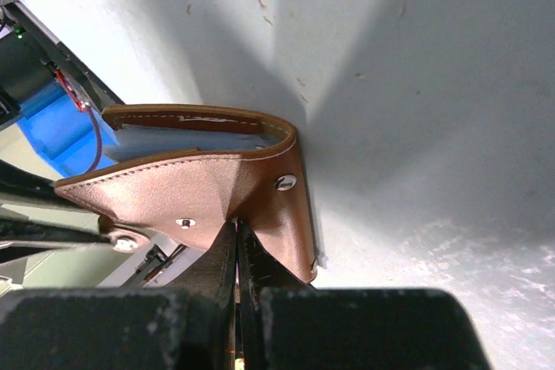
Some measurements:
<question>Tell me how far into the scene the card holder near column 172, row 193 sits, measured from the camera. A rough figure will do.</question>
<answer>It's roughly 5 inches from the lens.</answer>
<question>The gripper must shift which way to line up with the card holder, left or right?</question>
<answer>It's left for the card holder.</answer>
